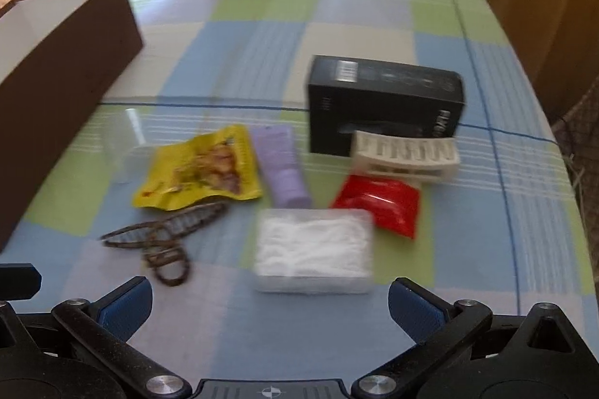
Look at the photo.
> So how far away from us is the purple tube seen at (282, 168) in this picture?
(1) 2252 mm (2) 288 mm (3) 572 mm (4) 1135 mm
2
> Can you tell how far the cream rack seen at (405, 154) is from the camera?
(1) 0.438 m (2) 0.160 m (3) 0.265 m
3
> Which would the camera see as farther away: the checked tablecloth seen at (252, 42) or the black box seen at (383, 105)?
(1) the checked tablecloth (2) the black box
1
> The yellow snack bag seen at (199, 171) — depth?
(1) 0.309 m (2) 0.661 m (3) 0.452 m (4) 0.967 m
1
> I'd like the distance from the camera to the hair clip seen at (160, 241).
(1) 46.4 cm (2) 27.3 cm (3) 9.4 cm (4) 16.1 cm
2
